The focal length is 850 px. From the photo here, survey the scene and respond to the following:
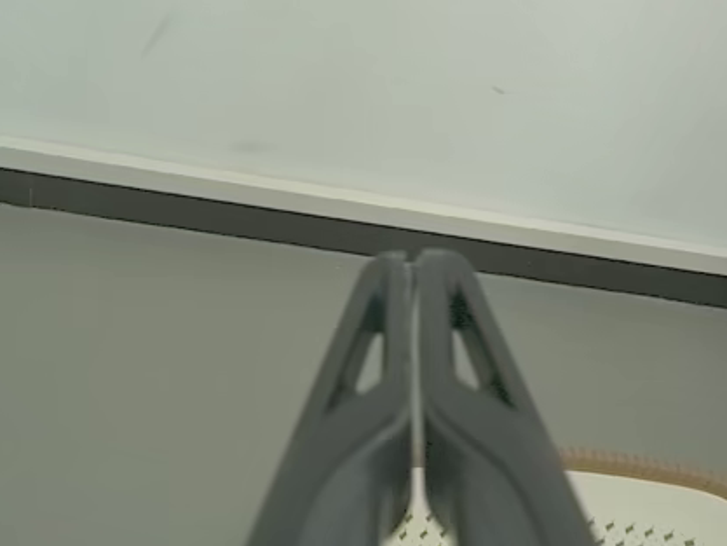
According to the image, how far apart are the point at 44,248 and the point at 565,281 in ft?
1.610

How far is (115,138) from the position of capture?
0.742 m

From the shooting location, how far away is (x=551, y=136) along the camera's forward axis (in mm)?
737

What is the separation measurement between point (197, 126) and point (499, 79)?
0.261 metres

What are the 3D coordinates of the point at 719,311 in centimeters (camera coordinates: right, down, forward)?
(36.5, 3.9, 86.4)

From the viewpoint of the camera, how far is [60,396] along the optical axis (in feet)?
2.131

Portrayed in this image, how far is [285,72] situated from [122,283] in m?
0.231

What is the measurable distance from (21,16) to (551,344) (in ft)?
1.748

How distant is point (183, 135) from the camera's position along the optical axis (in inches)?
29.07

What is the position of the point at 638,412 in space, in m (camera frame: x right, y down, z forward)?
(0.241, 0.121, 0.745)

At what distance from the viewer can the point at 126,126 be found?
2.408 feet

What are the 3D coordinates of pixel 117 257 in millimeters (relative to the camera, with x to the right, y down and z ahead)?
(-218, -15, 766)

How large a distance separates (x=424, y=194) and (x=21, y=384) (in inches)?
14.67

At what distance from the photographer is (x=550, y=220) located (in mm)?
800

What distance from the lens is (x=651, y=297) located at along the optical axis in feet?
2.814

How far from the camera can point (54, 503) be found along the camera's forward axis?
588 millimetres

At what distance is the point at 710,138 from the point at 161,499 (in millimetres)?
540

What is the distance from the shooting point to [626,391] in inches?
29.94
